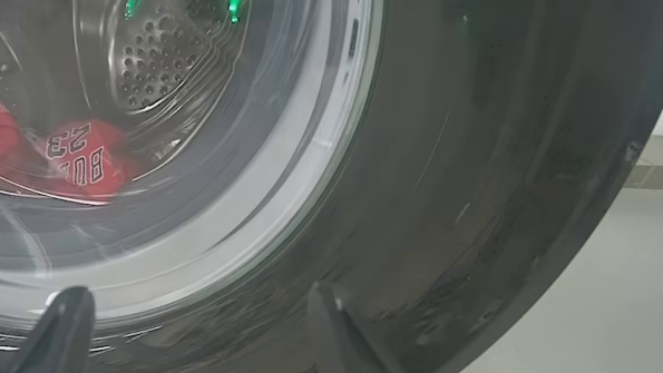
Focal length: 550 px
Operator: From where this photo was taken, how far away is point (55, 159)? Reply in plain English.
Robot: 36.7 cm from the camera.
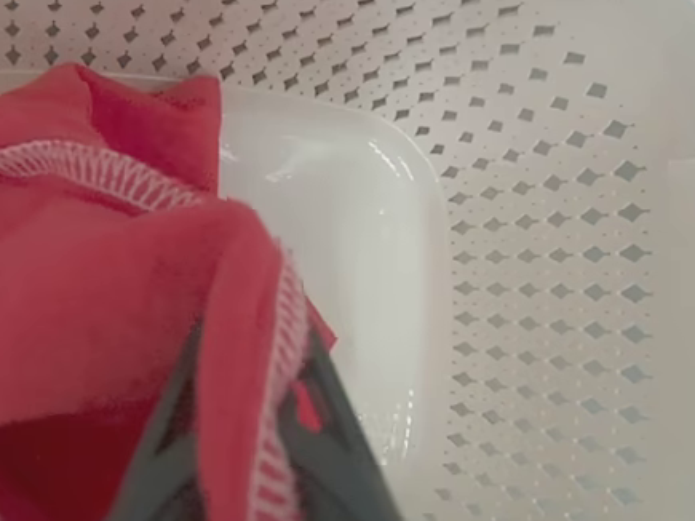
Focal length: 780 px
Operator: From where this photo was taken, how far away is point (547, 306)? Reply in plain English.
Robot: 22.8 cm from the camera.
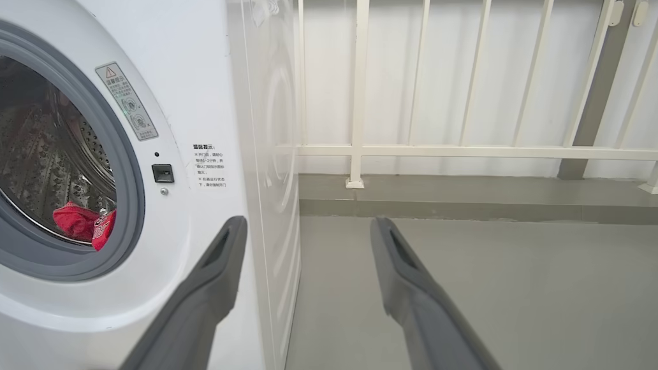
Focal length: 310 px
Operator: From where this photo was taken, how far away is point (547, 106)? Reply in plain English.
Robot: 133.5 cm from the camera.
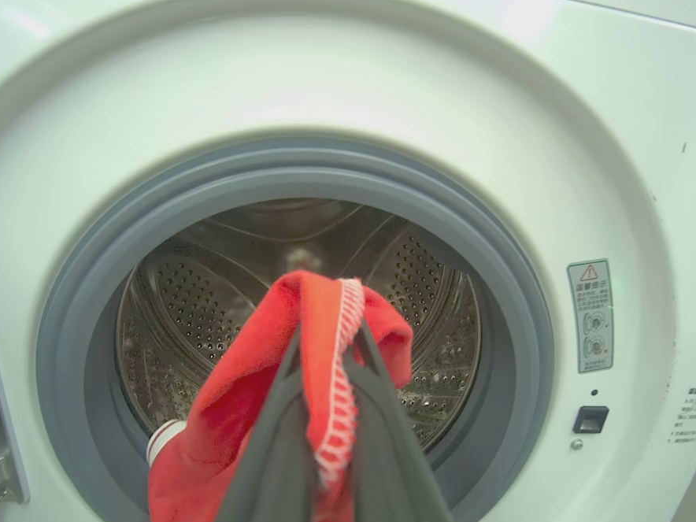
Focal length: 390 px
Operator: From where this photo was taken, how far away is point (47, 9)? Reply in plain English.
Robot: 16.0 cm from the camera.
